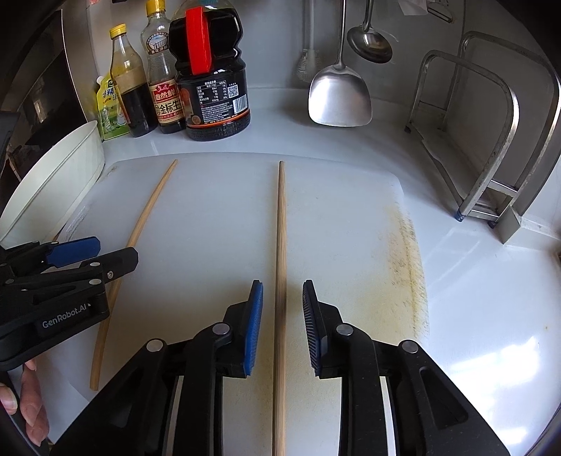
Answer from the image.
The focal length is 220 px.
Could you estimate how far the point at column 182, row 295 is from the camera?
roughly 12.9 centimeters
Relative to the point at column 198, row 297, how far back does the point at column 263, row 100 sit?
roughly 19.6 centimeters
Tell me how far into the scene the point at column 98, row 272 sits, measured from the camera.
roughly 9.0 centimeters
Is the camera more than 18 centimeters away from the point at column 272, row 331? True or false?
false
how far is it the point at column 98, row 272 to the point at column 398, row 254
roughly 20.1 centimeters
